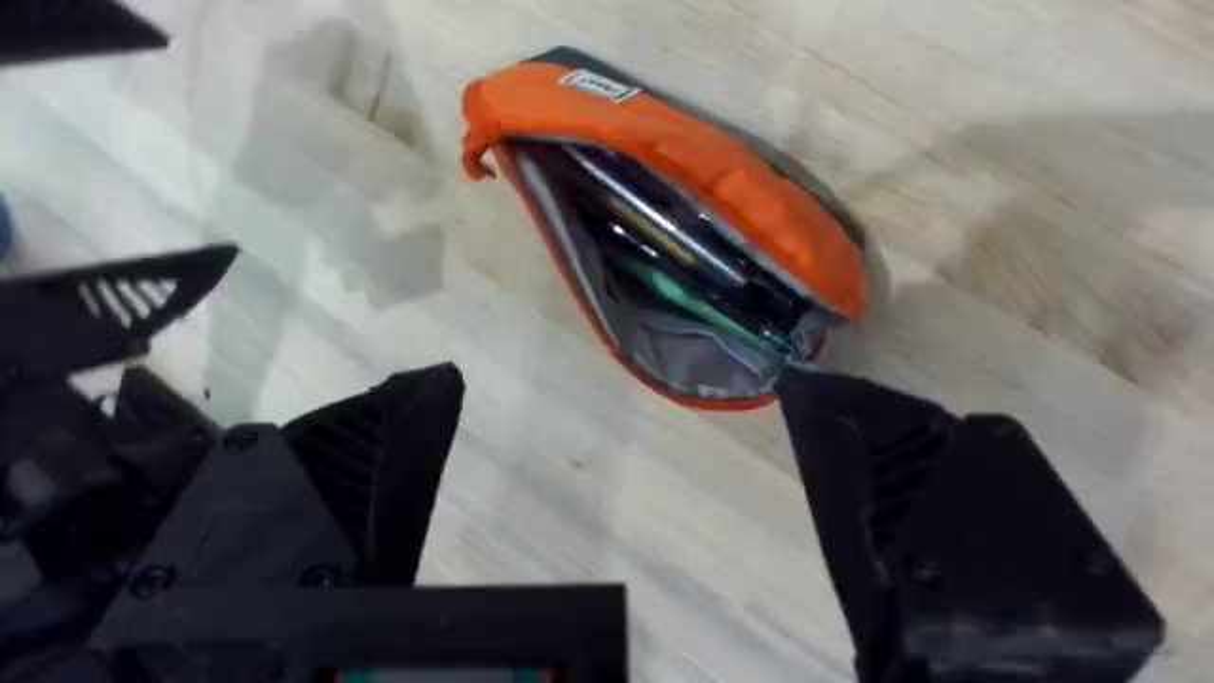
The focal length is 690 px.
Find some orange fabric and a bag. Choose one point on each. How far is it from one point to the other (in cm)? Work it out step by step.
Orange fabric: pixel (520, 103), depth ~ 33.2 cm
Bag: pixel (710, 262), depth ~ 34.7 cm
Gap across the image ~ 11.9 cm
Depth gap = 34.7 - 33.2 = 1.5 cm
Distance = sqrt(gap across the image**2 + depth gap**2) = sqrt(11.9**2 + 1.5**2) = 12.0 cm
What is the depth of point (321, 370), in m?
0.516
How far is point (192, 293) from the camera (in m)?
0.314
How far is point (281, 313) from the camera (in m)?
0.521
